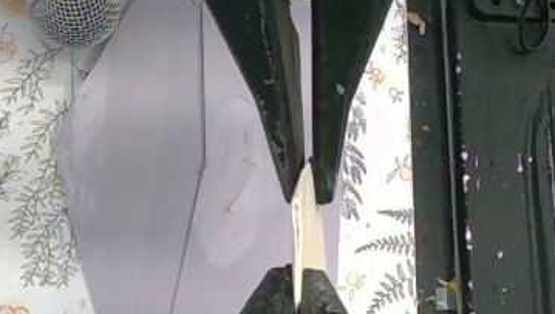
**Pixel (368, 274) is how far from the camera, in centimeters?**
38.6 centimeters

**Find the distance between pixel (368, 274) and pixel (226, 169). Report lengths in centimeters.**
10.4 centimeters

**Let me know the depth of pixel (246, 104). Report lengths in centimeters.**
40.3 centimeters

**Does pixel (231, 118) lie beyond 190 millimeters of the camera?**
yes

